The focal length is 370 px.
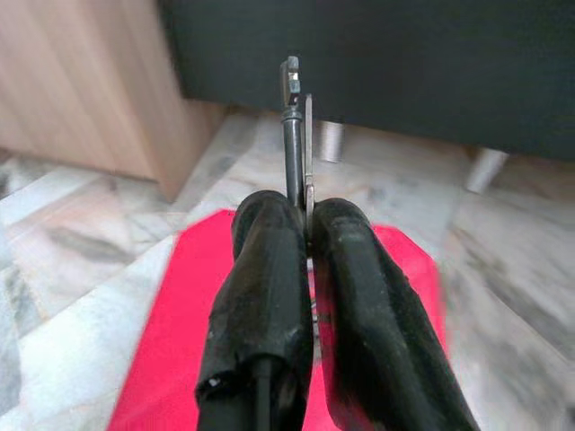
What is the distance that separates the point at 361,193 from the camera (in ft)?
3.130

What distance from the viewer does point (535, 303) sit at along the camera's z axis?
777 millimetres

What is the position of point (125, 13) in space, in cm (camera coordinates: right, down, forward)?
(-28.5, -35.1, 63.8)

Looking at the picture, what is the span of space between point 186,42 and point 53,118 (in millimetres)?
344

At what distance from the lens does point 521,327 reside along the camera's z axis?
746 mm

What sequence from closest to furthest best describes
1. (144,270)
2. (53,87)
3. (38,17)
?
(38,17) → (53,87) → (144,270)

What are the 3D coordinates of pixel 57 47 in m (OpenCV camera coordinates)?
(-0.403, -0.290, 0.636)

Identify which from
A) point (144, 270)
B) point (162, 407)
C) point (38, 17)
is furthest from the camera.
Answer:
point (144, 270)

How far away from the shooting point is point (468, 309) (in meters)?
0.770

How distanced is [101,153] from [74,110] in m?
0.121

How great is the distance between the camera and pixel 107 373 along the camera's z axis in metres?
0.698

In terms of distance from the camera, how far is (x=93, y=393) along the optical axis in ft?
2.221

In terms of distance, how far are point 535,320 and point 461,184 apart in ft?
1.220

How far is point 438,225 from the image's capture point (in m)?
0.893

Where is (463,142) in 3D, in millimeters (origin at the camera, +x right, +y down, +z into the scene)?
(366, -145, 754)

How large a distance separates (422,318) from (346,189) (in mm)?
915

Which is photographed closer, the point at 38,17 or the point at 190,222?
the point at 38,17

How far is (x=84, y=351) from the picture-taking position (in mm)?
724

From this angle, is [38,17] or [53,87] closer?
[38,17]

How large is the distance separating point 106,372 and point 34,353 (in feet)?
0.520

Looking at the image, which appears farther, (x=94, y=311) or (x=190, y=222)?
(x=190, y=222)

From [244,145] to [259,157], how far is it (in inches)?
2.67

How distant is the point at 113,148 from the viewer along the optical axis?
32.77 inches
